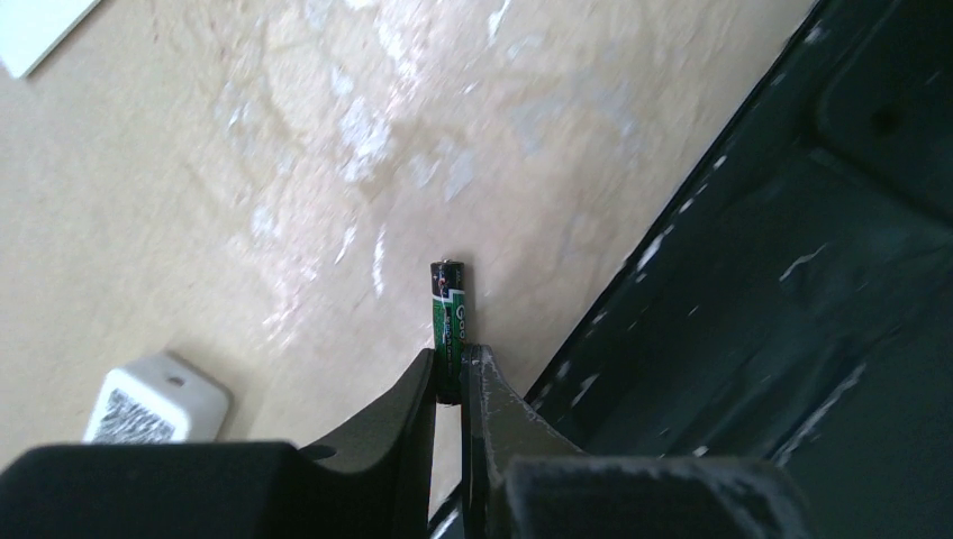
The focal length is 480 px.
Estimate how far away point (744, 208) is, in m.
0.128
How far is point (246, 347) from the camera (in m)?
0.170
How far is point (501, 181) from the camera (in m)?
0.143
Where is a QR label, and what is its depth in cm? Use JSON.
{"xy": [130, 426], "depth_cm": 15.9}
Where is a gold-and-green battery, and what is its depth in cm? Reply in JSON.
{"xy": [445, 270], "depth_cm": 14.4}
